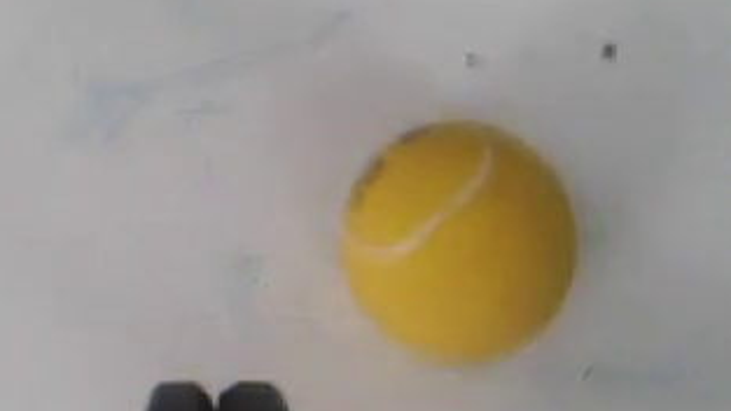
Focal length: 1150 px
> How wide does the hand have to open to take the ball at pixel (458, 244)?
5.8 centimetres
